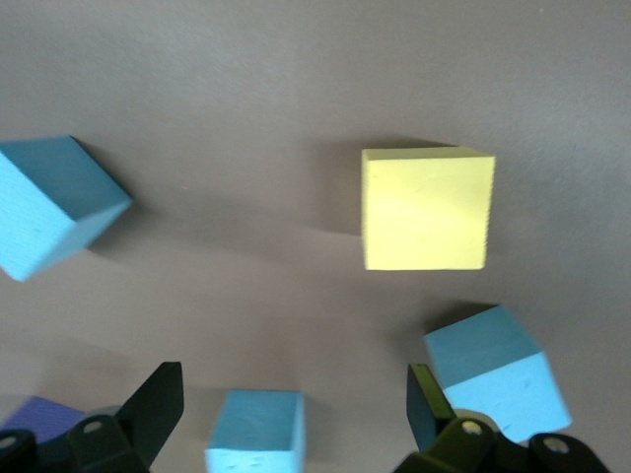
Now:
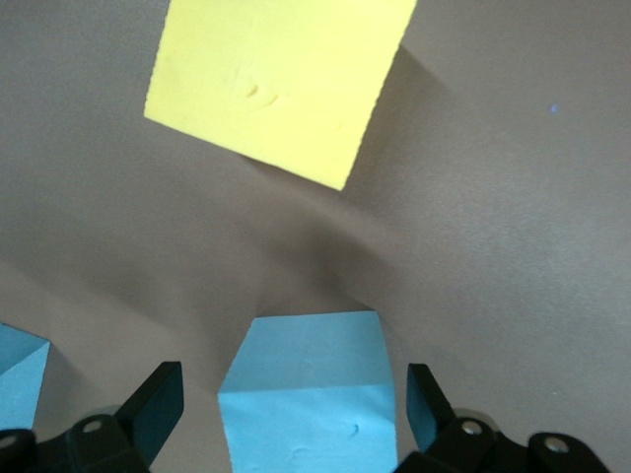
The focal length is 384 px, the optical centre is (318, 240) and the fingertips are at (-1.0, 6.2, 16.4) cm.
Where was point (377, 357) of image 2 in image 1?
[521, 336]
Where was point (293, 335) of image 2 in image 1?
[460, 339]
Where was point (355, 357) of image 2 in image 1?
[509, 340]
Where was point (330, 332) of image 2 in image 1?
[482, 329]
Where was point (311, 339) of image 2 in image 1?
[475, 338]
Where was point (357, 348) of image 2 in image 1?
[506, 333]
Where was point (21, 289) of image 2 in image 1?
[274, 367]
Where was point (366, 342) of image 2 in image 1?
[507, 327]
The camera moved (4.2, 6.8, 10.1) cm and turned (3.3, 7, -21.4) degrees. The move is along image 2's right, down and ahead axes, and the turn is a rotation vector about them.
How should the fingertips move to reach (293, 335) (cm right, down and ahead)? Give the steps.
Same point in image 1: (460, 339)
Lens distortion: small
Corrected for the turn = (460, 339) rotated by (-3.3, -7, 21.4) degrees = (363, 395)
Shift in x = 363 - 293 = 70 px
Pixels from centre = 363 - 318 = 45 px
Depth = (focal length * move right - pixels from centre * move ahead) / shift = (384 * 4.2 - 45 * 10.1) / 70 = (1612.8 - 454.5) / 70 = 1158.3 / 70 = 16.5 cm
Right of the camera = (x - centre x) * depth / focal length = (293 - 318) * 16.5 / 384 = -1.1 cm
Down from the camera = (y - centre y) * depth / focal length = (335 - 240) * 16.5 / 384 = 4.1 cm
Offset = (right, down, depth) - fingertips = (-1.1, 4.1, 16.5) - (-1.0, 6.2, 16.4) = (-0.1, -2.1, 0.1) cm
If I closed now, would that point be between the fingertips? no
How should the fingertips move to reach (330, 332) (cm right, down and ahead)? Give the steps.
Same point in image 1: (482, 329)
Lens distortion: small
Corrected for the turn = (482, 329) rotated by (-3.3, -7, 21.4) degrees = (386, 393)
Shift in y = 393 - 332 = 61 px
Pixels from centre = 393 - 240 = 153 px
Depth = (focal length * move down - pixels from centre * move ahead) / shift = (384 * 6.8 - 153 * 10.1) / 61 = (2611.2 - 1545.3) / 61 = 1065.9 / 61 = 17.5 cm
Right of the camera = (x - centre x) * depth / focal length = (330 - 318) * 17.5 / 384 = 0.5 cm
Down from the camera = (y - centre y) * depth / focal length = (332 - 240) * 17.5 / 384 = 4.2 cm
Offset = (right, down, depth) - fingertips = (0.5, 4.2, 17.5) - (-1.0, 6.2, 16.4) = (1.5, -2.0, 1.1) cm
If I closed now, would that point be between the fingertips? no
